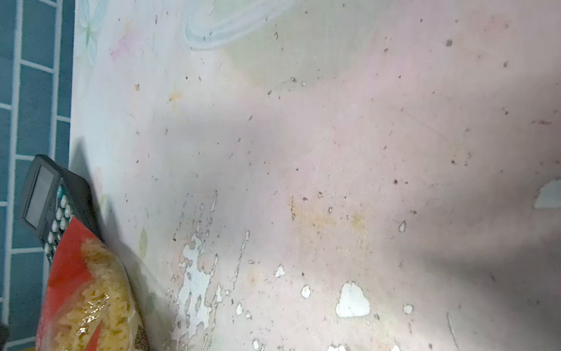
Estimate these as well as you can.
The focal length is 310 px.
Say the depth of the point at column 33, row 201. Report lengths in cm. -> 45.9
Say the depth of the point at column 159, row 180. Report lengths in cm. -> 31.1
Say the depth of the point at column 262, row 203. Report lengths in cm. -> 20.8
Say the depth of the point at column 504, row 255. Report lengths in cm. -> 10.3
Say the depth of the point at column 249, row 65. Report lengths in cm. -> 22.9
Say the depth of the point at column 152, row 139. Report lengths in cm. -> 32.5
